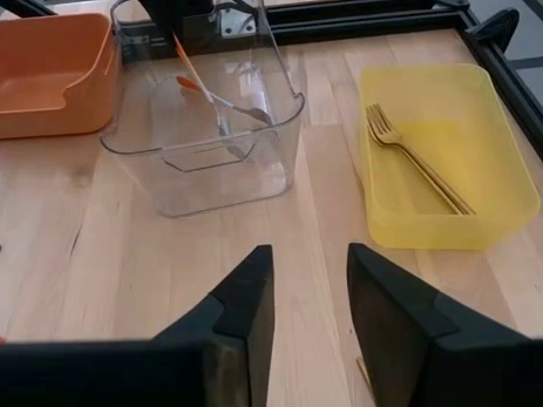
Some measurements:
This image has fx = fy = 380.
The depth of the wooden fork at column 419, row 158 is 38.7 cm.
The distance between the camera and the yellow tray at column 447, row 158 comes out to 39.9 cm.
The straight-line distance between the wooden fork at column 419, row 158 and the yellow tray at column 447, row 158 is 3.6 cm.
The 3D distance between the point at column 489, row 114 and the point at column 244, row 395 comes to 38.7 cm.
Comparing the point at column 294, row 378 and the point at column 493, row 46, the smaller distance from the camera belongs to the point at column 294, row 378.
Given the point at column 489, row 114 and the point at column 244, row 395, the farther one from the lens is the point at column 489, row 114.
